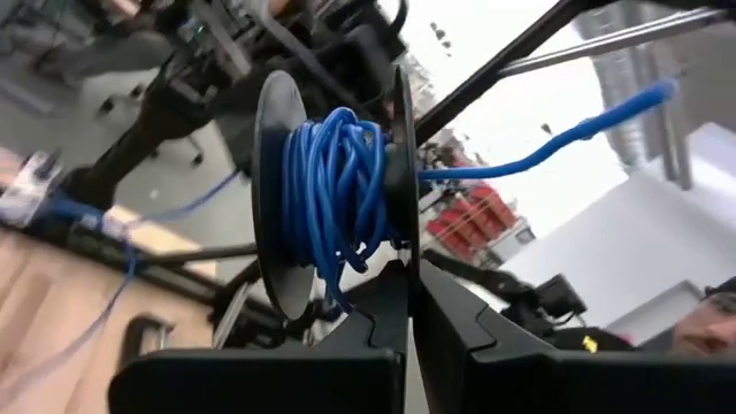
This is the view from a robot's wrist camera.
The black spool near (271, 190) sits 0.4 ft from the camera.
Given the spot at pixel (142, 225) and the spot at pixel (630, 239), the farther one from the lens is the spot at pixel (630, 239).
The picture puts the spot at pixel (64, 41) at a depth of 6.8 ft.
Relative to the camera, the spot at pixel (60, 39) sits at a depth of 6.8 ft.
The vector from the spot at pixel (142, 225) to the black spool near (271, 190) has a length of 2.8 ft.
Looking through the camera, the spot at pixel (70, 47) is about 6.7 ft away.
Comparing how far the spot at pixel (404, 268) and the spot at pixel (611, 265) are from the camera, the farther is the spot at pixel (611, 265).
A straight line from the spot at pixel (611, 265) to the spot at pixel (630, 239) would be 0.9 ft long.
